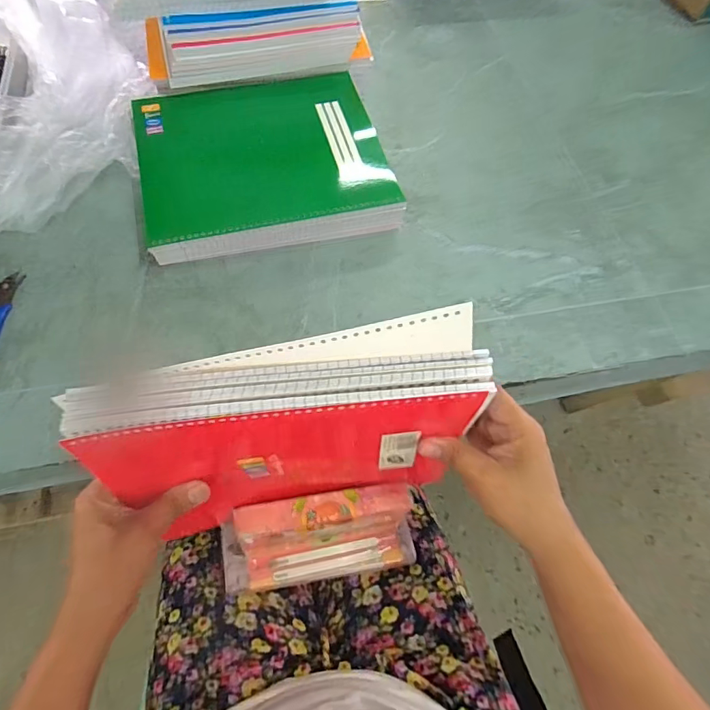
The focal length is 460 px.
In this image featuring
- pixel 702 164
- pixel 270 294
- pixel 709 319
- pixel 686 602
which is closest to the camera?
pixel 270 294

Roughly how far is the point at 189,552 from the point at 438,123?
0.551 m

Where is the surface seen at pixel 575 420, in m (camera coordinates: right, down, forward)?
(0.548, 0.147, 1.284)

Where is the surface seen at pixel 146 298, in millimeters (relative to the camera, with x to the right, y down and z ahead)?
(-200, -56, 408)

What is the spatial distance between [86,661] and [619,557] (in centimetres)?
136.9

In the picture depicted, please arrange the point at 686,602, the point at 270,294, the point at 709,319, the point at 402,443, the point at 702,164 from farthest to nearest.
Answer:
1. the point at 686,602
2. the point at 702,164
3. the point at 709,319
4. the point at 270,294
5. the point at 402,443

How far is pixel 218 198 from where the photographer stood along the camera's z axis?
42.5cm

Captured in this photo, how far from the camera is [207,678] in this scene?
0.436 m

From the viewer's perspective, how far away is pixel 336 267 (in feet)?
1.467

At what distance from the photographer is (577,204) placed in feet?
1.694

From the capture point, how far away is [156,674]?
0.447 m

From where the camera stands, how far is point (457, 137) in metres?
0.526

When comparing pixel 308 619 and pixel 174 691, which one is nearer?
pixel 174 691

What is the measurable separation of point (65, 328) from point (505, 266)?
0.427 meters

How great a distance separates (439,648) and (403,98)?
59.0 cm

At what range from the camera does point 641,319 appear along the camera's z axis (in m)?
0.480

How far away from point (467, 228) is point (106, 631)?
1.499 feet

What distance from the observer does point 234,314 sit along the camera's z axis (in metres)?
0.417

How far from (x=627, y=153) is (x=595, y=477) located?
971mm

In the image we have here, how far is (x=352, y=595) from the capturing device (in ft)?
1.624

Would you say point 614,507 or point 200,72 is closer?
point 200,72

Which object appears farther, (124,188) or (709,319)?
(709,319)

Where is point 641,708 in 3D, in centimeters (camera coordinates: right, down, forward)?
(16.4, 20.2, 32.7)
